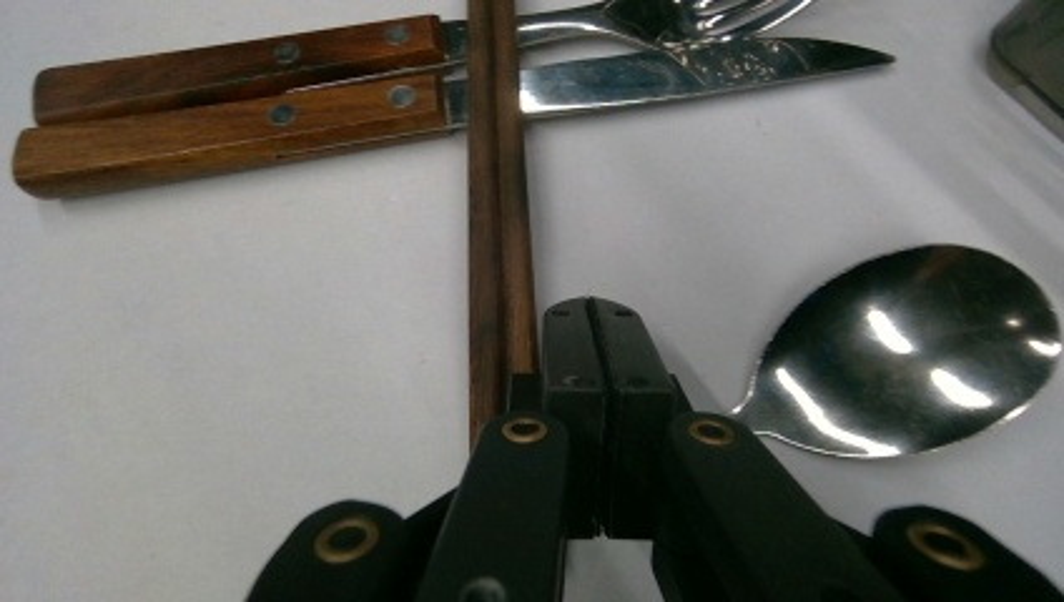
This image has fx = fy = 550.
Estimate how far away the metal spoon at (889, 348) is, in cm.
9.9
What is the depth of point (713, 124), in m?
0.128
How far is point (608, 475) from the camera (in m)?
0.075
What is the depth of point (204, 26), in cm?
14.4
